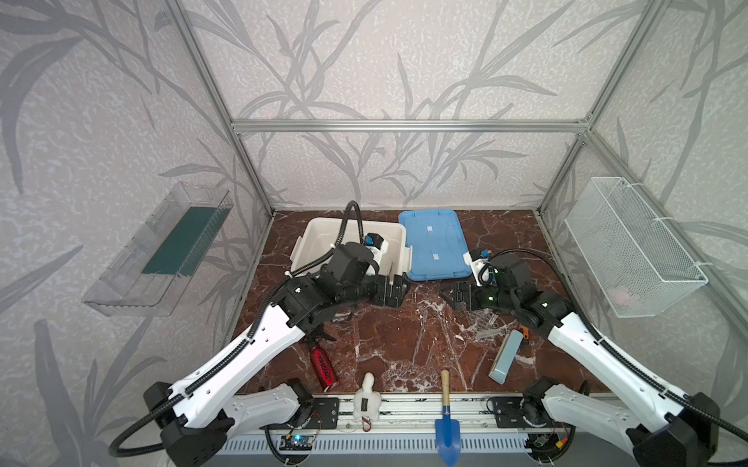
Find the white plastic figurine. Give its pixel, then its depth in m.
(367, 401), 0.737 m
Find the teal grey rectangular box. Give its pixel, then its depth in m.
(499, 371), 0.780 m
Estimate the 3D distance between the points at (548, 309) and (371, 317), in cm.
55.6
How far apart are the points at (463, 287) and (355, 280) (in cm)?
29.5
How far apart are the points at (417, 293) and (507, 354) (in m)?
0.327
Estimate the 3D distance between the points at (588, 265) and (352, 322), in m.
0.724
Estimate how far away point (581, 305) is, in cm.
100.7
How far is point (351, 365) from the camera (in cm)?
83.5
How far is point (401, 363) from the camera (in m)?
0.837
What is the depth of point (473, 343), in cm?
87.7
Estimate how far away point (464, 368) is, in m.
0.830
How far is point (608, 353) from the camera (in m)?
0.458
